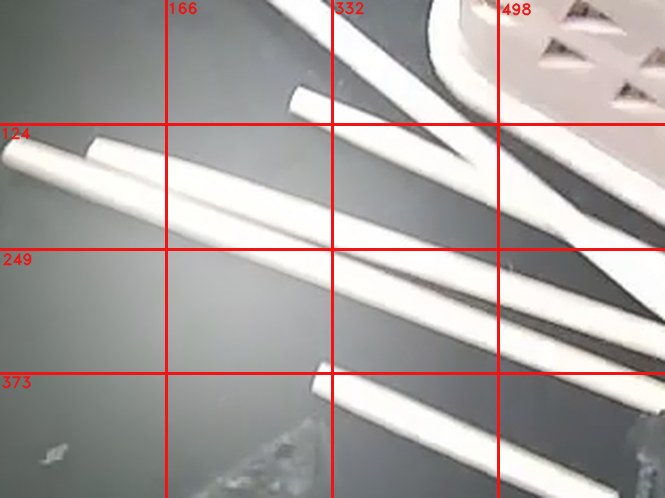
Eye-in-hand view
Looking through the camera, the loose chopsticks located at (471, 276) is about 21 centimeters away.
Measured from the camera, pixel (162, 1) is 22 centimeters away.
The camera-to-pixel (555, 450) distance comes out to 20 centimeters.
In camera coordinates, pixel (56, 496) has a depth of 20 centimeters.
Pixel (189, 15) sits 22 centimeters from the camera.
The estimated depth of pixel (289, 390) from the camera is 20 centimeters.
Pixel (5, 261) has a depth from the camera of 21 centimeters.
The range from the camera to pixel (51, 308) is 21 centimeters.
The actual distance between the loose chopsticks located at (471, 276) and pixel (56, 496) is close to 10 centimeters.
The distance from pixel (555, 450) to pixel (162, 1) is 13 centimeters.
